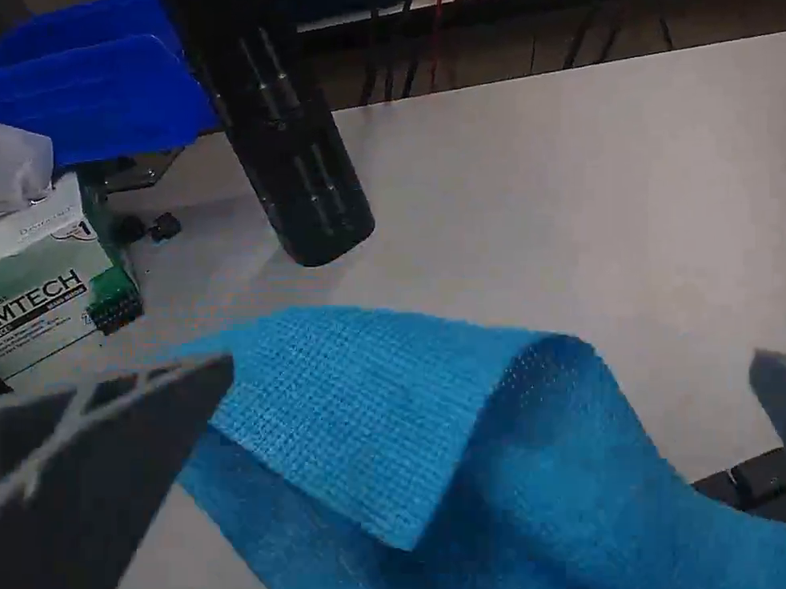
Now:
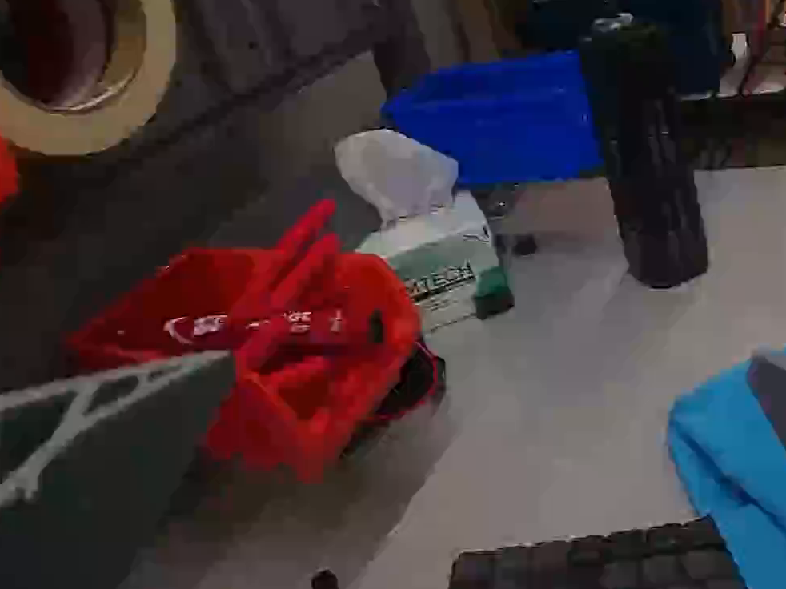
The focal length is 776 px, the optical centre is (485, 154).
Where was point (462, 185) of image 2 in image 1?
[63, 166]
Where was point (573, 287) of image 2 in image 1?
[204, 280]
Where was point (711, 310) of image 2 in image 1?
[374, 284]
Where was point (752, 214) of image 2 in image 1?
[429, 153]
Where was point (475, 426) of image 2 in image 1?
hidden
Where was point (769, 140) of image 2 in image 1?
[465, 56]
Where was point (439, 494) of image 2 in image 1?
out of view
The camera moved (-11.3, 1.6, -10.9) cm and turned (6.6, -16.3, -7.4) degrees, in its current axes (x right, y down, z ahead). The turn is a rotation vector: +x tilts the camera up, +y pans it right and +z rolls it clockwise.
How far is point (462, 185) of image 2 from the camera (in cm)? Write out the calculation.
Same point in image 1: (63, 166)
Lens distortion: too large to triangulate
Depth ≈ 67.1 cm
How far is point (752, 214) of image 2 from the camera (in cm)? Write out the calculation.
Same point in image 1: (429, 153)
Lens distortion: small
Without the rotation = (429, 153) rotated by (-6.6, 16.3, 7.4) degrees = (647, 251)
Shift in x = 647 − 752 = -105 px
Pixels from centre = 647 − 485 = 162 px
Depth = (focal length × move right − pixels from centre × move ahead) / shift = (776 × (-11.3) − 162 × (-10.9)) / (-105) = (-8768.8 − (-1765.8)) / (-105) = -7003 / (-105) = 66.7 cm
